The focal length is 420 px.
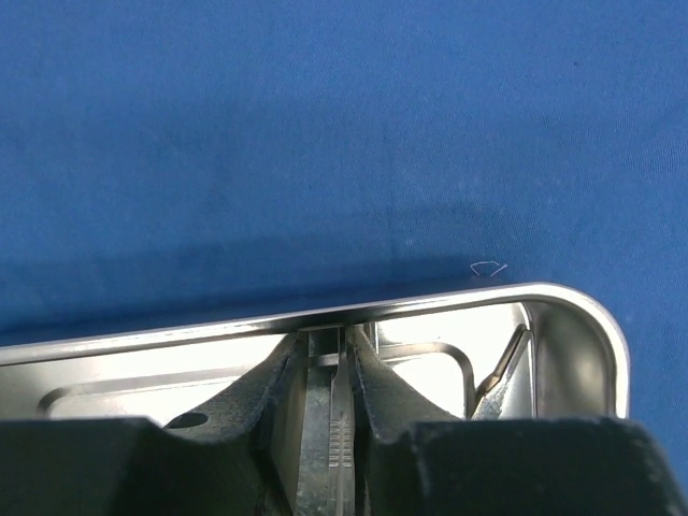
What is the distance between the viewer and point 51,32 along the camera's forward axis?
0.448 ft

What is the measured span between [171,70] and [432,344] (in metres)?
0.134

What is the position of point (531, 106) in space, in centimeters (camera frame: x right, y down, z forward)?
(6.3, -5.4, 14.5)

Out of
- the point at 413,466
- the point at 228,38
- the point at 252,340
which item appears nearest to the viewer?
the point at 413,466

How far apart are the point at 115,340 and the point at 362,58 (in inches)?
4.65

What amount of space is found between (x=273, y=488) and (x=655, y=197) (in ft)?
0.531

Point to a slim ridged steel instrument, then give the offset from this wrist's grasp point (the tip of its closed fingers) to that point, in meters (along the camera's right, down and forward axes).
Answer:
(341, 431), offset (0.004, 0.042, 0.015)

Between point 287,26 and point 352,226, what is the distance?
70 mm

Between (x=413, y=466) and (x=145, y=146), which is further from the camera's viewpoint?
(x=145, y=146)

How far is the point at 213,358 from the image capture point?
0.527 ft

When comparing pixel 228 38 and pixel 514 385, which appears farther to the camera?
pixel 514 385

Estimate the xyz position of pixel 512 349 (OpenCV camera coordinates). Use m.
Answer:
(0.062, 0.034, 0.160)

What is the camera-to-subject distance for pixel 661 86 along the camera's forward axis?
14.5 cm

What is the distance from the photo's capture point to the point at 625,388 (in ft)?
0.382

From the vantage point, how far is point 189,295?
15.4cm

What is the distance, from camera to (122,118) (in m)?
0.142

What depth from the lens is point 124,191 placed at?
14.7 cm

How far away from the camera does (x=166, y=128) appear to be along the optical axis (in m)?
0.143
